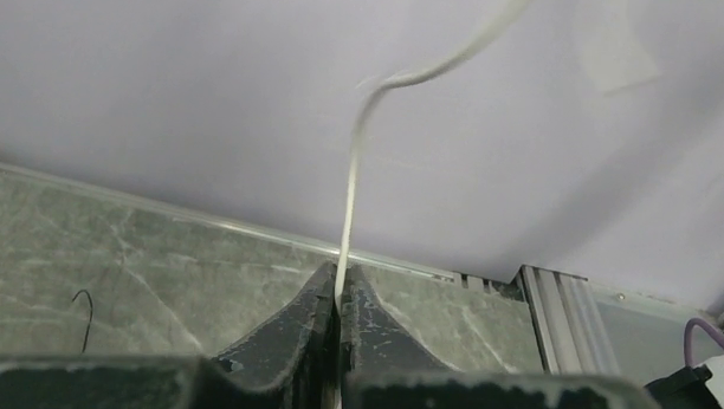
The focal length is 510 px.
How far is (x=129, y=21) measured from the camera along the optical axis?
1.714 ft

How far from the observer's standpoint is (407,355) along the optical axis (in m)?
0.08

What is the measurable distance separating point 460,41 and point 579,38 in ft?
0.38

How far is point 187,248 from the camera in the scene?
55.7 cm

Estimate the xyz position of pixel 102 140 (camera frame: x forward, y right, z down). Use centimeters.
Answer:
(60.7, -30.9, -7.7)

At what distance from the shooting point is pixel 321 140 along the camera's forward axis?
0.58m

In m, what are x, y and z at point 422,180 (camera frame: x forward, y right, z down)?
(0.606, 0.072, -0.029)

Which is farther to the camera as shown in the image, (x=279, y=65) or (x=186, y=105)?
(x=186, y=105)

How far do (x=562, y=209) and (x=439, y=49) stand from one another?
0.25 m

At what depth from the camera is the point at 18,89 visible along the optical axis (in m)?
0.58

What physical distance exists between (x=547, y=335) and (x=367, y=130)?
312mm

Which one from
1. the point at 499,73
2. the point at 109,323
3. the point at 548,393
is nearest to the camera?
the point at 548,393

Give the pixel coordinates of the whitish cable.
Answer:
(351, 182)

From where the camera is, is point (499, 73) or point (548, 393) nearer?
point (548, 393)

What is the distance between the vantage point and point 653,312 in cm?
66.3

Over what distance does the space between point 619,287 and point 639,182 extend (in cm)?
16.9

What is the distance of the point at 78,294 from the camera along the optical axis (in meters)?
0.47

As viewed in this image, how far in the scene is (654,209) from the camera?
609mm
